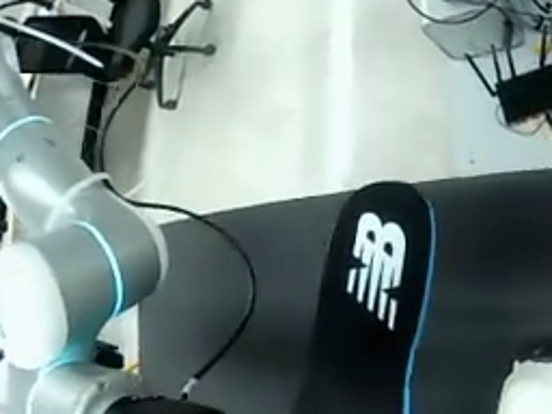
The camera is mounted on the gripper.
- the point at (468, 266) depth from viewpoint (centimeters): 44.9
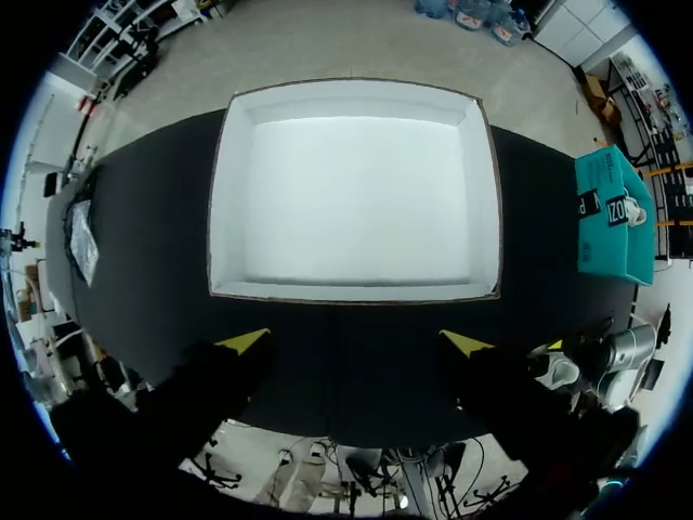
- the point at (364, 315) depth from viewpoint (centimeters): 35.3
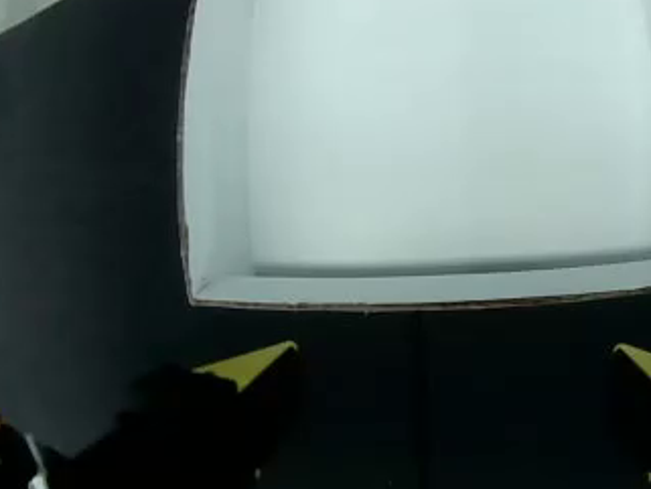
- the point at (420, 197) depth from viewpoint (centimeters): 33.9
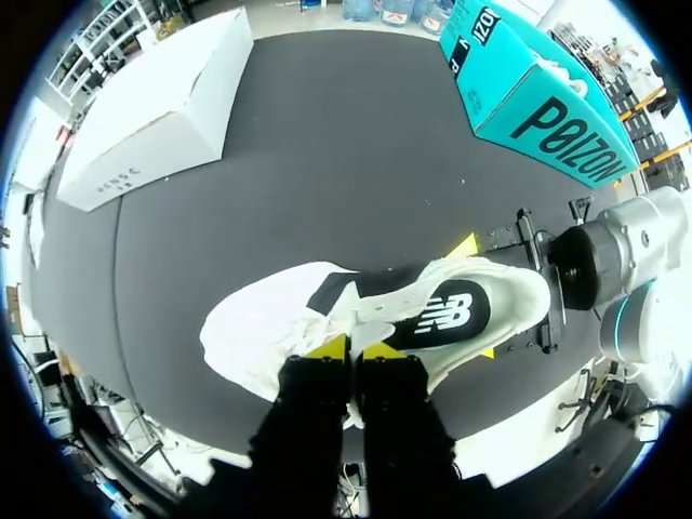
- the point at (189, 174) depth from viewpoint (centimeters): 22.8
